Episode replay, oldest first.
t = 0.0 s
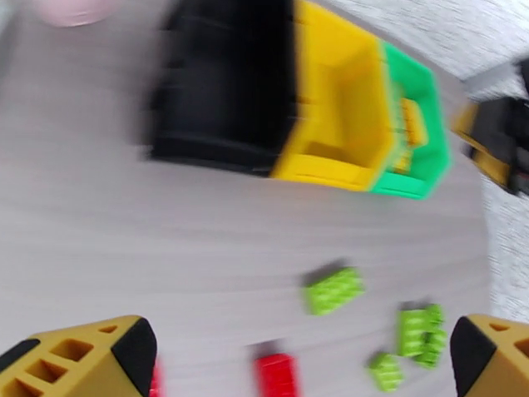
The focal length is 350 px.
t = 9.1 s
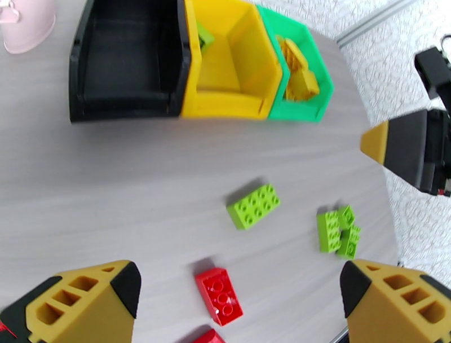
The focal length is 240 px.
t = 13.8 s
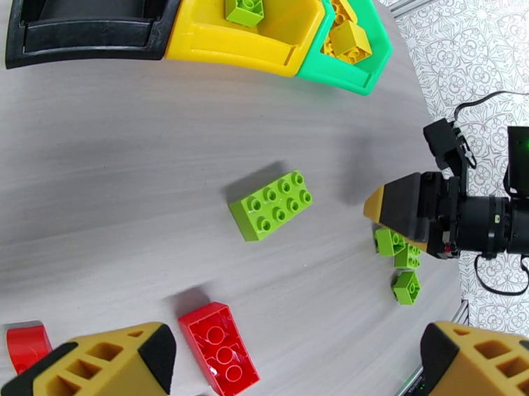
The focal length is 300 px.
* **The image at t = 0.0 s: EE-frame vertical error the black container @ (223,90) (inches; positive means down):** -0.2
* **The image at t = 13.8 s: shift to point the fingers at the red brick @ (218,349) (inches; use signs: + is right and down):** (-1.9, 3.0)
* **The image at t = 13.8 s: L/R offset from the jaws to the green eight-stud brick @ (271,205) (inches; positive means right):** -0.5
